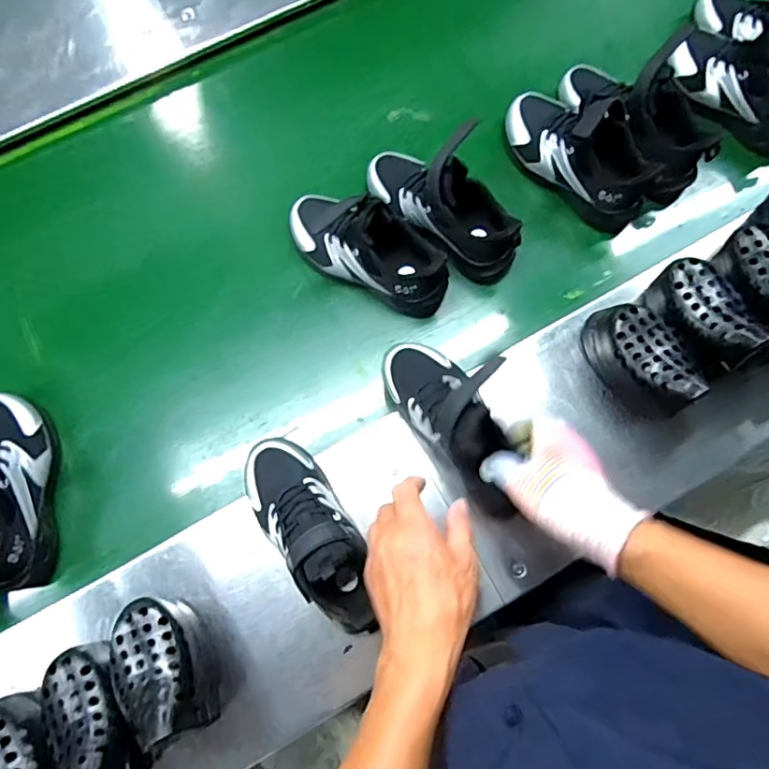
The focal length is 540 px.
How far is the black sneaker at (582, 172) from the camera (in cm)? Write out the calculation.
Opposite edges: (515, 98), (644, 207)
True size across the view ≈ 20.5 cm
Apparent size = √((644 − 515)² + (207 − 98)²) = 169 px
Distance from the camera = focal length × true size / apparent size = 540 × 20.5 / 169 = 65.5 cm
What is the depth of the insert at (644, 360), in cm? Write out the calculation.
Opposite edges: (605, 308), (675, 413)
True size across the view ≈ 13.5 cm
Apparent size = √((675 − 605)² + (413 − 308)²) = 126 px
Distance from the camera = focal length × true size / apparent size = 540 × 13.5 / 126 = 57.9 cm
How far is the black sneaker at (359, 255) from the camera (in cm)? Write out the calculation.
Opposite edges: (292, 206), (447, 287)
True size across the view ≈ 20.6 cm
Apparent size = √((447 − 292)² + (287 − 206)²) = 175 px
Distance from the camera = focal length × true size / apparent size = 540 × 20.6 / 175 = 63.6 cm
